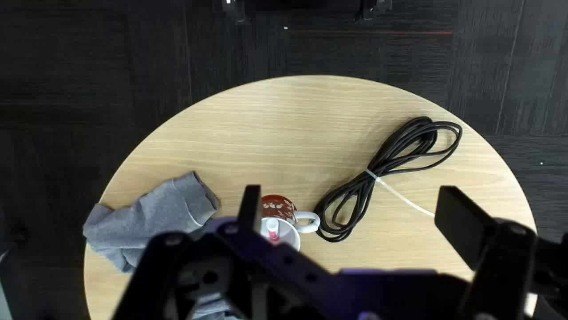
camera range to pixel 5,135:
131 centimeters
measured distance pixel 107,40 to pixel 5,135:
59 centimeters
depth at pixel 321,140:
57 centimeters
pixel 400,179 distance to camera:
59 centimeters
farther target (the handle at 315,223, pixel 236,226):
The handle at 315,223
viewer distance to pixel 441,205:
16 centimeters
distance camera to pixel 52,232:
142 centimeters
